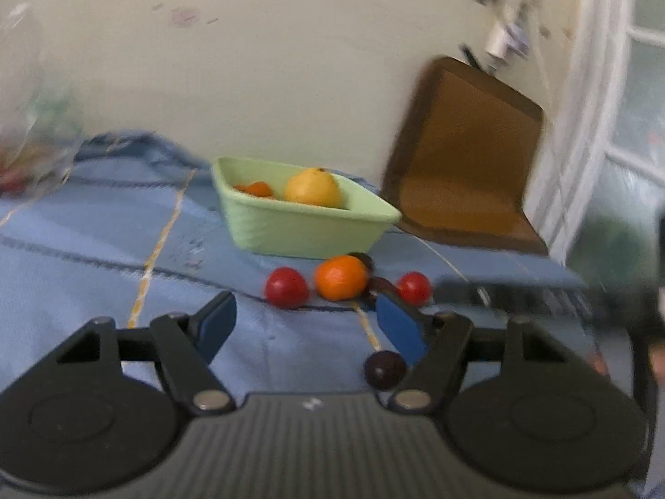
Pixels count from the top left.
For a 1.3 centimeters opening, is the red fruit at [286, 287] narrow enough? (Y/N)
N
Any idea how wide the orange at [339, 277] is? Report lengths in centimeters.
About 4.3 centimeters across.
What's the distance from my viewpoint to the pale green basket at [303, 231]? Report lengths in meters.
About 0.282 meters.
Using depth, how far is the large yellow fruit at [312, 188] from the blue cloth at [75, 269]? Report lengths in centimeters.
I'd say 25.3 centimeters.
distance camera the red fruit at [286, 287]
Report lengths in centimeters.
It's roughly 22.2 centimeters from the lens.
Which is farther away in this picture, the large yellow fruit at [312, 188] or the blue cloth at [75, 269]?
Probably the large yellow fruit.
